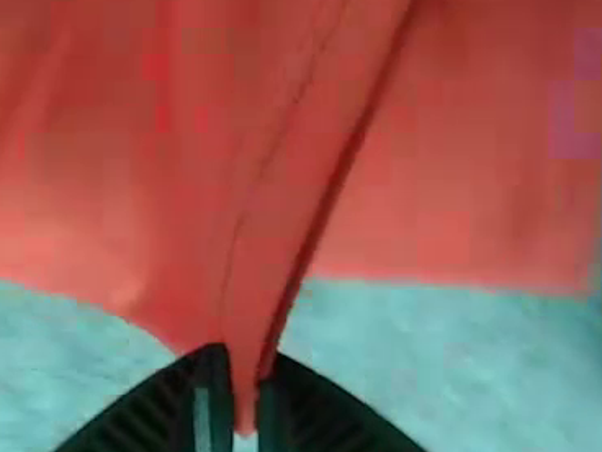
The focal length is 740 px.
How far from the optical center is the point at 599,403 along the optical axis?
20.0 cm

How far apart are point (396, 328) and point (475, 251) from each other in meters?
0.040

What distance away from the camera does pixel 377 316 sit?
0.646 feet

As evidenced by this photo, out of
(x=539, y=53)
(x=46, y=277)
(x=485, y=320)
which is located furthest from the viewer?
(x=485, y=320)

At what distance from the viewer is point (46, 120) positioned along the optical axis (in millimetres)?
163

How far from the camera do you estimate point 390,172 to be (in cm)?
15.9

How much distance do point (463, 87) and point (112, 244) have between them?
8.5 centimetres

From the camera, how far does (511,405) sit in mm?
203

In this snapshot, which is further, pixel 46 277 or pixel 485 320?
pixel 485 320

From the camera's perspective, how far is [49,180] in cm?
16.6

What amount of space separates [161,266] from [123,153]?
0.027 metres

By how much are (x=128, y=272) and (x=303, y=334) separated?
53mm

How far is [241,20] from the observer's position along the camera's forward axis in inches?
5.99

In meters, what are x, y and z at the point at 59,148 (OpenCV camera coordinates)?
(-0.054, -0.017, 0.165)

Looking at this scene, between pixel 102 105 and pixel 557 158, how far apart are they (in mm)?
100

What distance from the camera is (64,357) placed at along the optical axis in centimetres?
20.7

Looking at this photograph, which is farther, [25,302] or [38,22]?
[25,302]

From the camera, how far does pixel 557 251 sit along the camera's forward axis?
0.568 feet

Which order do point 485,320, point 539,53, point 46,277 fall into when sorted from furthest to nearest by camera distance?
point 485,320
point 46,277
point 539,53

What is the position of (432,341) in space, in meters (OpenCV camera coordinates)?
(0.035, 0.031, 0.198)

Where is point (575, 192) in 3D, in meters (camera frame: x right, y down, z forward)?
(0.061, -0.007, 0.166)

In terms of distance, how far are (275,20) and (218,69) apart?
16 mm
